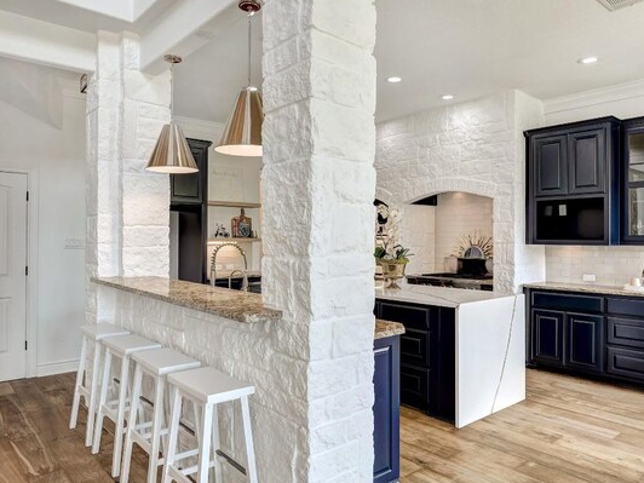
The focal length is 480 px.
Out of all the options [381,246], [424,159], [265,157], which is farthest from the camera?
[424,159]

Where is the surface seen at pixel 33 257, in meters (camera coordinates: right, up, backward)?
(-2.76, -0.15, -4.63)

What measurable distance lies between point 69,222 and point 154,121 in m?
1.90

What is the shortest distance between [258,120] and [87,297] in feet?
7.08

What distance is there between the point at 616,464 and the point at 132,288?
3.06 meters

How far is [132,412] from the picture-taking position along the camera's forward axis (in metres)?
2.61

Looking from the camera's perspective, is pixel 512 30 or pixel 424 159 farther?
pixel 424 159

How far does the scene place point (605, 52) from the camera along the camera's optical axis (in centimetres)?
396

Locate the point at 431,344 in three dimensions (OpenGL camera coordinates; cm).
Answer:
(79, -74, -347)

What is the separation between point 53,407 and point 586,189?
16.5 feet

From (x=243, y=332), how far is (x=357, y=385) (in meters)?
0.56

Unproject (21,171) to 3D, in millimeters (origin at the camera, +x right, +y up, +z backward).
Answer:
(-2826, 659, -4564)

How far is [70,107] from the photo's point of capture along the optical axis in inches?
190

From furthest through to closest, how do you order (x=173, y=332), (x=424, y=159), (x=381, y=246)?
(x=424, y=159), (x=381, y=246), (x=173, y=332)

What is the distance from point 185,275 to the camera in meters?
5.47

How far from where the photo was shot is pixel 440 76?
15.1 feet

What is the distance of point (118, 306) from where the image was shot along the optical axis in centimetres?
355

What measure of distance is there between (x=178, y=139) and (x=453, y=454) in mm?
2644

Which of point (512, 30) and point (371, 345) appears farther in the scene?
point (512, 30)

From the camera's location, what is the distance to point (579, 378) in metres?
4.65

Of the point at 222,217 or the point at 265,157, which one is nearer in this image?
the point at 265,157

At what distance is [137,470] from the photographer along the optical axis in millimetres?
2716

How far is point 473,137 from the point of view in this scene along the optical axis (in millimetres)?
5372
